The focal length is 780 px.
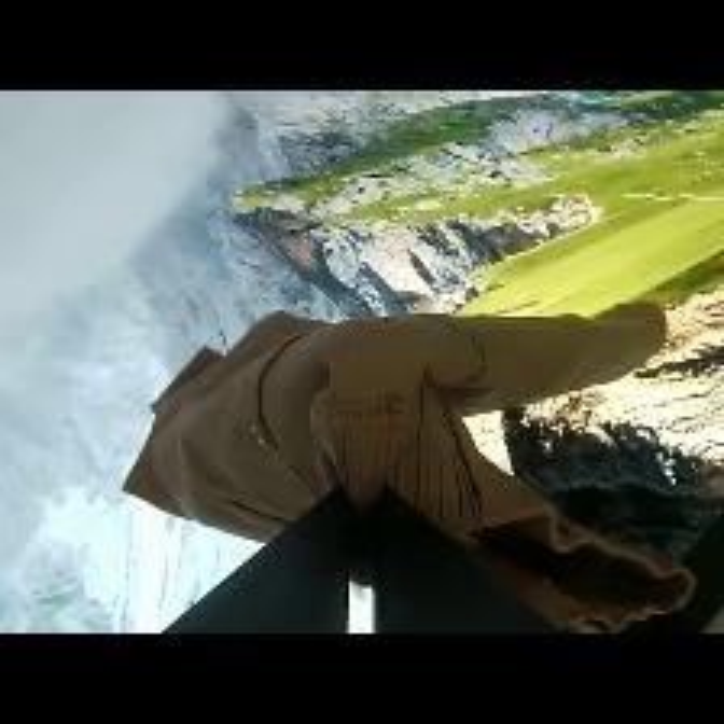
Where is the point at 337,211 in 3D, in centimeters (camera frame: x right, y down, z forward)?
(0.0, -12.4, 59.1)

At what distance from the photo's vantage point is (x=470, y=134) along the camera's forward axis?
0.587m

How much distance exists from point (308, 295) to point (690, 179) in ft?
0.925

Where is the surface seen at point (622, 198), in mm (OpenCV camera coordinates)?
(202, -125, 550)

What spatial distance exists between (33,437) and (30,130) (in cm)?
27.0

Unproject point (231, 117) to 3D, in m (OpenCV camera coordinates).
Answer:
(-0.087, -0.209, 0.632)

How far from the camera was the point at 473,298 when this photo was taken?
552 millimetres

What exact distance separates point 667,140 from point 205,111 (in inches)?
14.09

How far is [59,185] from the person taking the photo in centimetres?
64.4

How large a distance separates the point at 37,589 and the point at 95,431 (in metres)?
0.119

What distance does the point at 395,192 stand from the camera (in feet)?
1.921

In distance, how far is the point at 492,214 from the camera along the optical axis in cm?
56.6

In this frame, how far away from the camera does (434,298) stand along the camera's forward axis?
0.557 metres

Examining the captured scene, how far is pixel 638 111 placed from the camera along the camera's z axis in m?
0.568

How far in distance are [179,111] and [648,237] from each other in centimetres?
38.2

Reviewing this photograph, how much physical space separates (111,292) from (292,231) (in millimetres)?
151

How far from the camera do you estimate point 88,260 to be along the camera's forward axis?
0.621 metres

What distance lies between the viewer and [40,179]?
2.131 feet
